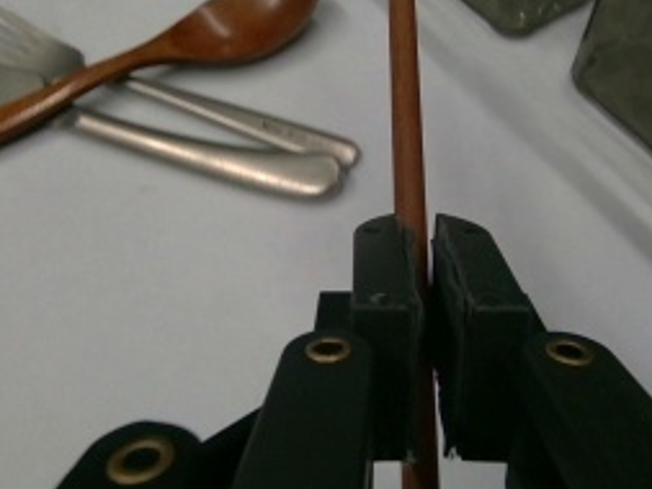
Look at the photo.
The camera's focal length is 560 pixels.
the point at (246, 230)/the point at (398, 443) closer to camera = the point at (398, 443)
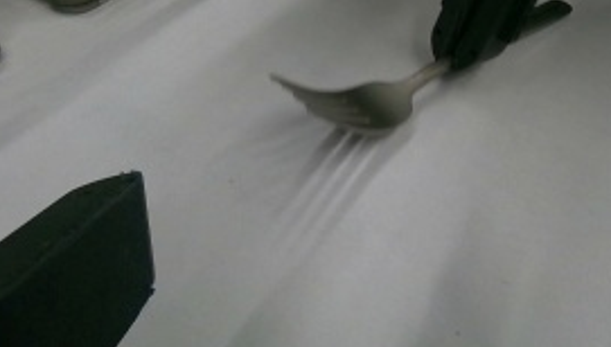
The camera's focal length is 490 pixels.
the fork at (364, 100)/the point at (515, 330) closer to camera = the point at (515, 330)
